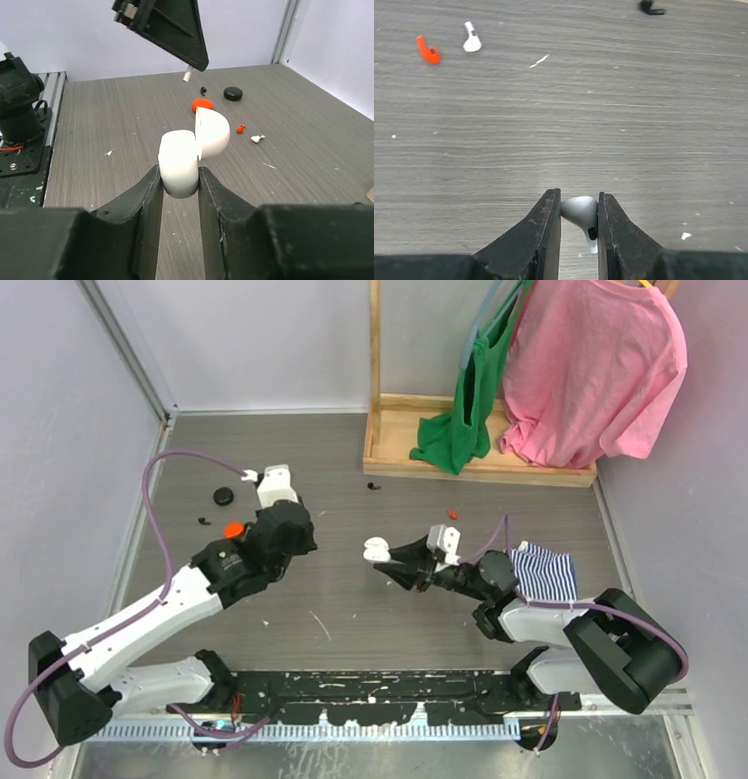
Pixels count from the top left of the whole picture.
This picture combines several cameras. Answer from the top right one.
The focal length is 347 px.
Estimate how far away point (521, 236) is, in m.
0.093
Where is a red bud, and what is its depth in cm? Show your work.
Pixel: (427, 50)
Edges: (416, 41), (439, 63)
Size in pixels = √((439 − 416)² + (63 − 41)²) = 32 px
Physical size ≈ 3.1 cm
Depth = focal length × physical size / size in pixels = 347 × 3.1 / 32 = 33.6 cm
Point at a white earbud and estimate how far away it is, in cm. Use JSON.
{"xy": [583, 208], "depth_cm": 14.5}
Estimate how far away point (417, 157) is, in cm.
32.0
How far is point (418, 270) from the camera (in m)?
0.034
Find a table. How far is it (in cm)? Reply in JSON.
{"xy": [565, 123], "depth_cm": 35.6}
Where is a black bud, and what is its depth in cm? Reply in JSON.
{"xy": [648, 6], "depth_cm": 38.7}
